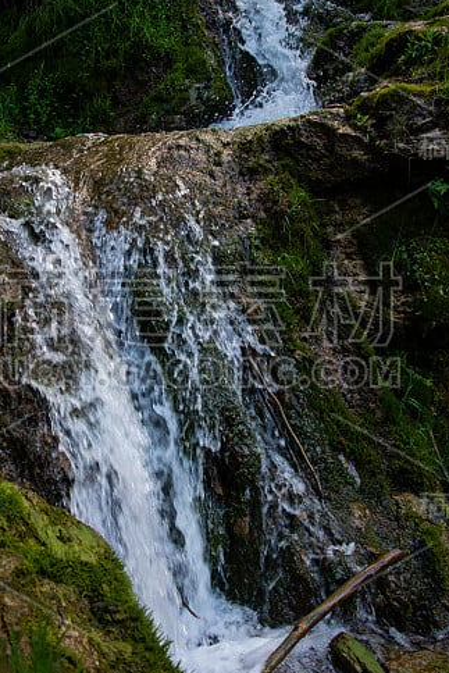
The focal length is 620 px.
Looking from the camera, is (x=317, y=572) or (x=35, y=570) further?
(x=317, y=572)

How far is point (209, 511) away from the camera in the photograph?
3.92 m

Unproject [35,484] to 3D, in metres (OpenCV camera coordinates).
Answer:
(-1.02, 0.79, 3.27)

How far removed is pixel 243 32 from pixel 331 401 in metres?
5.78

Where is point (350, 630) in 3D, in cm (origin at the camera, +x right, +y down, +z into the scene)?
(73, 172, 371)

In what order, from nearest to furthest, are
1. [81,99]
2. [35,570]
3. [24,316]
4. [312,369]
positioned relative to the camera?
[35,570], [24,316], [312,369], [81,99]

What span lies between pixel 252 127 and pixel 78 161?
5.15ft

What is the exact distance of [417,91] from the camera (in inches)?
199

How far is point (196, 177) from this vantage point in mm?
5015

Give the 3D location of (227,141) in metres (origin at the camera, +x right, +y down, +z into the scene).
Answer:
(0.02, -1.69, 5.34)

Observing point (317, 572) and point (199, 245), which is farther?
point (199, 245)

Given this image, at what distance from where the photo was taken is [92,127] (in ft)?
24.3

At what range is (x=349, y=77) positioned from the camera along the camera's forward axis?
653cm

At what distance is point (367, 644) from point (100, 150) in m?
4.21

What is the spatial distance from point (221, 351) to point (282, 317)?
1.93 feet

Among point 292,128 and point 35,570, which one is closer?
point 35,570

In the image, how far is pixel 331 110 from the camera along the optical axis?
5.28 m

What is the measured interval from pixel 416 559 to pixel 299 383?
4.41 feet

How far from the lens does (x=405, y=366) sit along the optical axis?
4802 mm

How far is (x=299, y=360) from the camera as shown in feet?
14.9

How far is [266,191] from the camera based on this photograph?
16.7ft

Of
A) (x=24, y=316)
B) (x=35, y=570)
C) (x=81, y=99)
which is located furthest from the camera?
(x=81, y=99)

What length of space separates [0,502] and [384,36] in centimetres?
573
